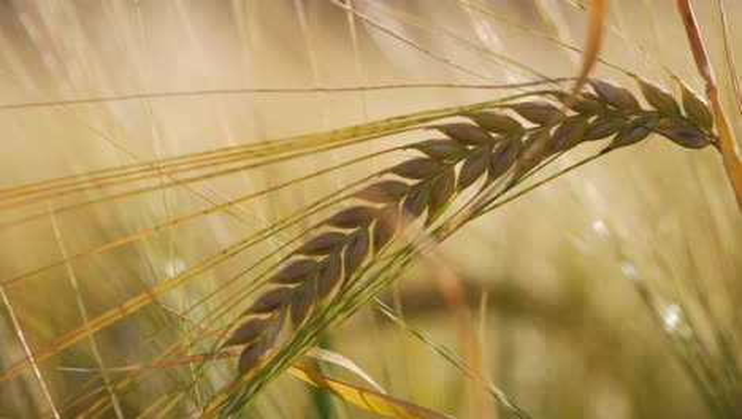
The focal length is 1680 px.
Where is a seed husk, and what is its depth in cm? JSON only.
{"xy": [465, 132], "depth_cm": 26.2}
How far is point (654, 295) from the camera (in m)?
0.329
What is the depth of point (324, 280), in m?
0.251
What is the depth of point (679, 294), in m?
0.330
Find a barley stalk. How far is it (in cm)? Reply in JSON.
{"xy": [451, 178], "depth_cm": 26.1}
